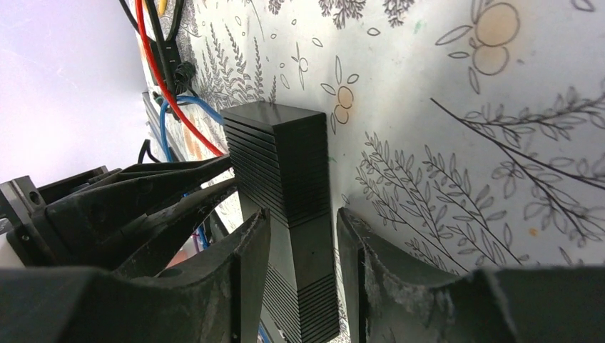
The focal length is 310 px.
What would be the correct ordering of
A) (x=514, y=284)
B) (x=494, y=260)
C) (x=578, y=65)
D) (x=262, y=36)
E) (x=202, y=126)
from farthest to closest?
(x=202, y=126), (x=262, y=36), (x=494, y=260), (x=578, y=65), (x=514, y=284)

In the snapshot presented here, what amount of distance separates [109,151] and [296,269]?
708 millimetres

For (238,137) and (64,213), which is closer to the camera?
(64,213)

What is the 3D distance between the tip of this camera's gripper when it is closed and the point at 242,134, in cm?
5.1

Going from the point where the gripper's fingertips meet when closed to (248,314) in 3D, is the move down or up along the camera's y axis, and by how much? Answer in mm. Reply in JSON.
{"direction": "down", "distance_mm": 25}

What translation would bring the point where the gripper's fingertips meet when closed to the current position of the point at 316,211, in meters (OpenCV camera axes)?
(0.006, 0.000, 0.000)

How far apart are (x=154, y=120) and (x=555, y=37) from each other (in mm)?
671

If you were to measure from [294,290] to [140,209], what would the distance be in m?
0.09

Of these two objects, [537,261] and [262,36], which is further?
[262,36]

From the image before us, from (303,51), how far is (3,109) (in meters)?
0.68

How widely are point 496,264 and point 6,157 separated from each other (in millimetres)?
807

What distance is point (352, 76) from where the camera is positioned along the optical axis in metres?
0.12

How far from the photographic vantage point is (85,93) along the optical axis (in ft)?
2.00

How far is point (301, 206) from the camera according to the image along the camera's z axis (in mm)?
144

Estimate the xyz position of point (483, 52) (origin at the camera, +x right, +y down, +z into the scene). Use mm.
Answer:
(46, -31, 78)

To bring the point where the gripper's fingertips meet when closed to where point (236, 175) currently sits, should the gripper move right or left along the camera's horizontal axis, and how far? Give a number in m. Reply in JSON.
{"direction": "left", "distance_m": 0.041}

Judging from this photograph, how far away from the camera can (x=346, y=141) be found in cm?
13.4

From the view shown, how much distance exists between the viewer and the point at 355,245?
3.84 inches

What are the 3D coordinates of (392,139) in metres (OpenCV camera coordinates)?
(0.032, -0.013, 0.112)

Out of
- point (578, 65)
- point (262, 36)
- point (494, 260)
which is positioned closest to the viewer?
point (578, 65)

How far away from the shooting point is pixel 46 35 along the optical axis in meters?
0.53

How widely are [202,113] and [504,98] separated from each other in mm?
284

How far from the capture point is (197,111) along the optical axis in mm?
326

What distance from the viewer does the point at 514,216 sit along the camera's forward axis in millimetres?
84

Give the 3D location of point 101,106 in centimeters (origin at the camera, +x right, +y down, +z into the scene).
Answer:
(-42.7, -14.3, 64.0)

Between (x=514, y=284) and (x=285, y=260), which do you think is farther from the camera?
(x=285, y=260)

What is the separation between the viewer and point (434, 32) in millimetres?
88
